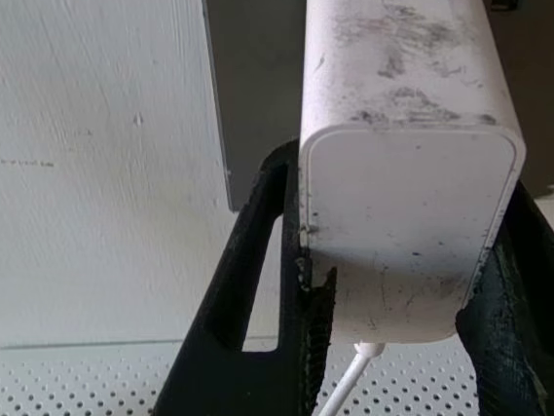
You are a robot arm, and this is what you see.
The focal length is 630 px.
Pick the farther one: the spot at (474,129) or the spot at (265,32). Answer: The spot at (265,32).
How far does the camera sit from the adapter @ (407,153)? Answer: 8.2 cm.
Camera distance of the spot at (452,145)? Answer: 8.1 cm.
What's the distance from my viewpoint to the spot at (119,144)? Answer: 16.0 cm.
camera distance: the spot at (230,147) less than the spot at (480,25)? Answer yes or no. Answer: No.
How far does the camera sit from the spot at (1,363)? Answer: 21.5 cm.
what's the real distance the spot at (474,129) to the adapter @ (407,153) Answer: 0.9 cm.
